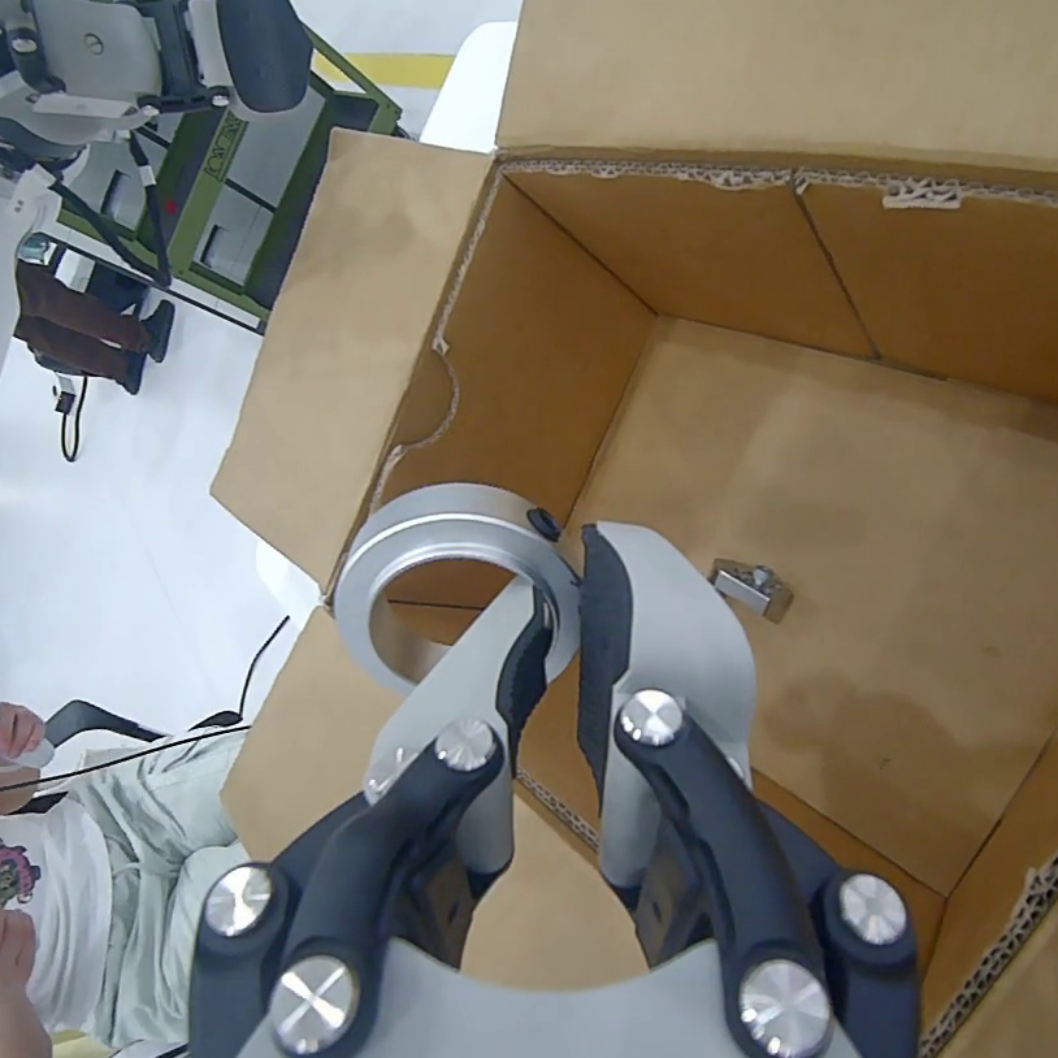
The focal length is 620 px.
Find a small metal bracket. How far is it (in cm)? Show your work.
Location: (751, 586)
Edge pixels: (714, 565), (789, 604)
Apparent span = √((789 − 714)² + (604 − 565)²) = 85 px
Actual span ≈ 4.5 cm
Distance = focal length × actual span / apparent span = 620 × 4.5 / 85 = 32.8 cm
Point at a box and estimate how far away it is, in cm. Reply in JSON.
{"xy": [966, 276], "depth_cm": 19.7}
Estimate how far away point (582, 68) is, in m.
0.244
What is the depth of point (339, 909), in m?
0.067
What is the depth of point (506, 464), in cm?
36.1
